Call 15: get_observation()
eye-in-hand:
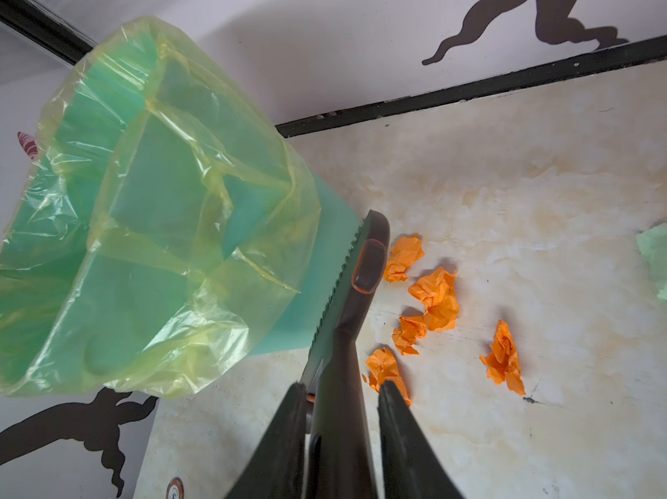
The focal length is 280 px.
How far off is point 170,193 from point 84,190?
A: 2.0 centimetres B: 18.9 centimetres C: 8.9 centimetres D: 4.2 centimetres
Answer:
B: 18.9 centimetres
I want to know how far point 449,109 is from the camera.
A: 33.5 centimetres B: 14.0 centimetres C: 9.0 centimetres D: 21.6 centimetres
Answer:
A: 33.5 centimetres
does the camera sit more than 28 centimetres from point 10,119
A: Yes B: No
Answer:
A: Yes
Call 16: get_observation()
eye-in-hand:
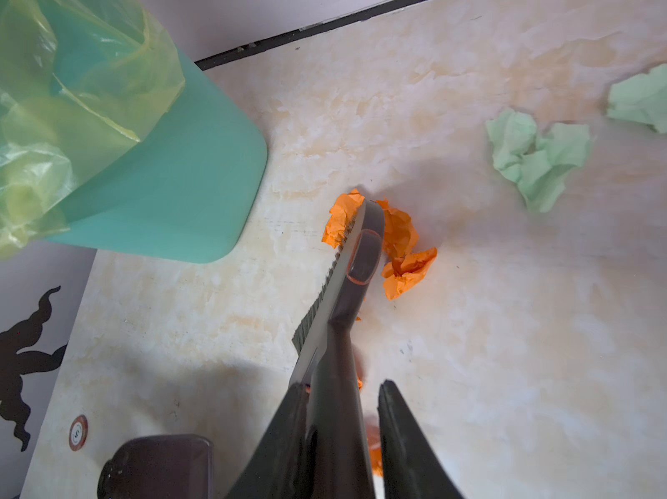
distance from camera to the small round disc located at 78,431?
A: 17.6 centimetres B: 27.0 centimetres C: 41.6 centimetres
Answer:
C: 41.6 centimetres
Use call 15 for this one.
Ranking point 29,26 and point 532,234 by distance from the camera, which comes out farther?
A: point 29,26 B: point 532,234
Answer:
A: point 29,26
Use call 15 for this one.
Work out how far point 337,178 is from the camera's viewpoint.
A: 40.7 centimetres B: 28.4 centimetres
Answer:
A: 40.7 centimetres
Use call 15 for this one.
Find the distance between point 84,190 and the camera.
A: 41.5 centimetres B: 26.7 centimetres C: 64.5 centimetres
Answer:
B: 26.7 centimetres
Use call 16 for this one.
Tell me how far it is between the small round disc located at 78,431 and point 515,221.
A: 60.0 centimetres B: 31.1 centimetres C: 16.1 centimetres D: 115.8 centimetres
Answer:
A: 60.0 centimetres
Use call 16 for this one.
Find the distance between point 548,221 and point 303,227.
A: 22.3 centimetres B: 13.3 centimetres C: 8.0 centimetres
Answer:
A: 22.3 centimetres
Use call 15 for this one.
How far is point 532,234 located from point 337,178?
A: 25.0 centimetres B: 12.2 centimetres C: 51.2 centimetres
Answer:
A: 25.0 centimetres
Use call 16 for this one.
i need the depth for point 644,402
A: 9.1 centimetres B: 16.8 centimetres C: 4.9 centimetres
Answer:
B: 16.8 centimetres
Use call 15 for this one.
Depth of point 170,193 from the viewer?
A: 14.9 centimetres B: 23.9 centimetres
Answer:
A: 14.9 centimetres
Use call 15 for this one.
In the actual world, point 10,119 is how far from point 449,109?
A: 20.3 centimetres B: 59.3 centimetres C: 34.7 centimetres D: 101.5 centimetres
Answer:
B: 59.3 centimetres
